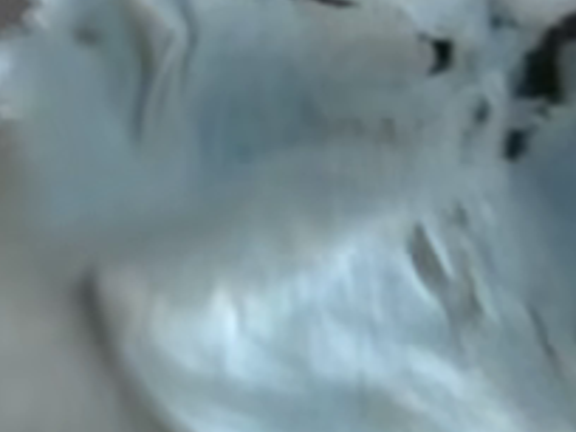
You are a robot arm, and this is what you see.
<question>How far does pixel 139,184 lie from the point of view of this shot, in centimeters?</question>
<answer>Roughly 13.7 cm.</answer>
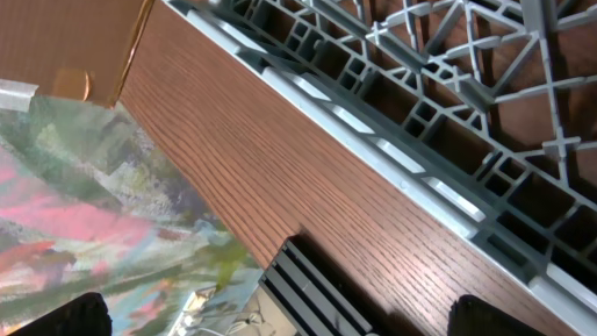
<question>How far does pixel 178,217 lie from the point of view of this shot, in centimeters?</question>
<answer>Roughly 83.8 cm.</answer>
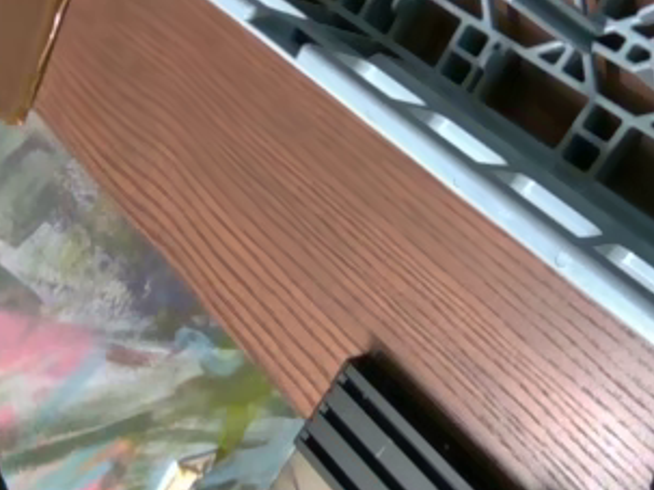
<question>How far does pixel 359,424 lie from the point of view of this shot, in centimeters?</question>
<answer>Roughly 34.1 cm.</answer>
